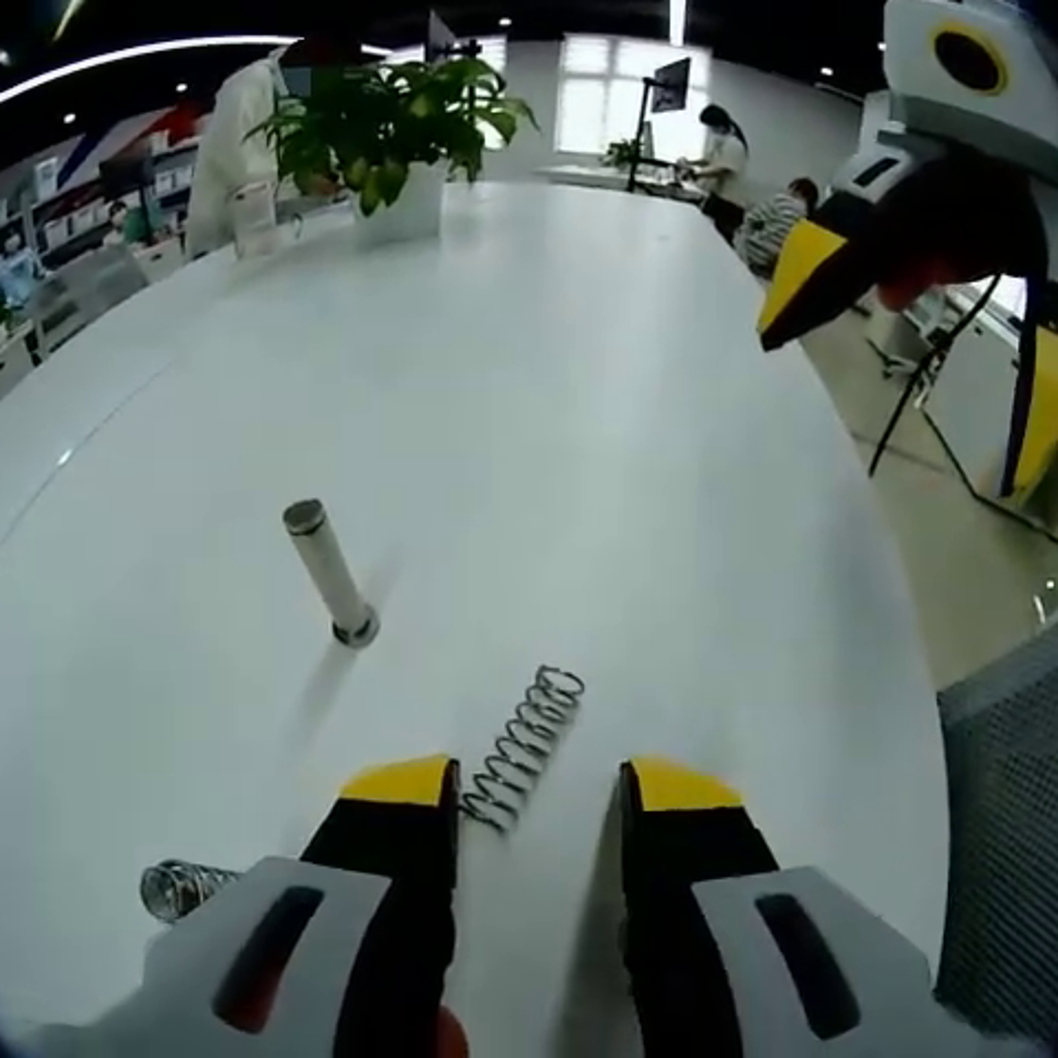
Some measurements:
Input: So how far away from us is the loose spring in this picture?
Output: 132 millimetres
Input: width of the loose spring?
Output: 17 millimetres
